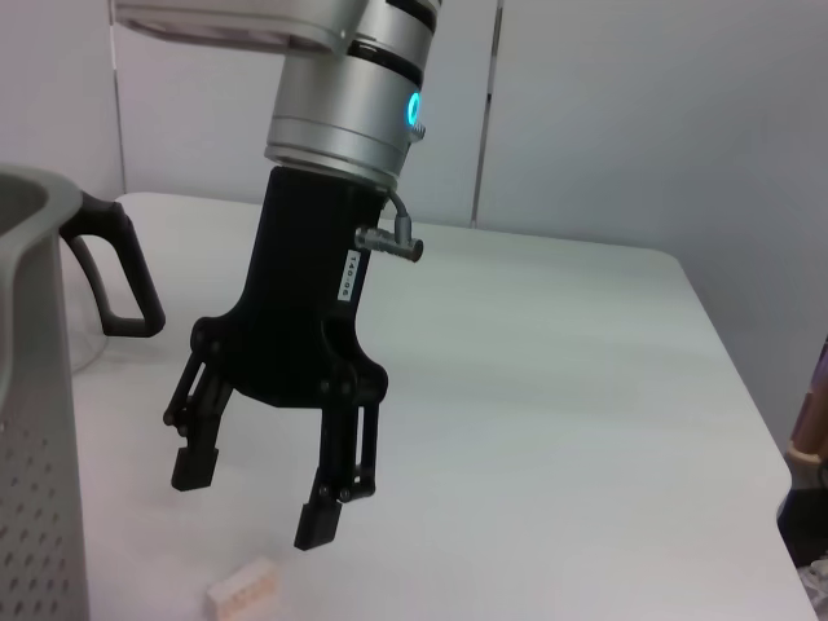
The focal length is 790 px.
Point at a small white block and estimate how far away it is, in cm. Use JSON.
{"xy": [246, 595], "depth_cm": 35.6}
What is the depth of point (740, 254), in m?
0.840
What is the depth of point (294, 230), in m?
0.302
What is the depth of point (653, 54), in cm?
76.3
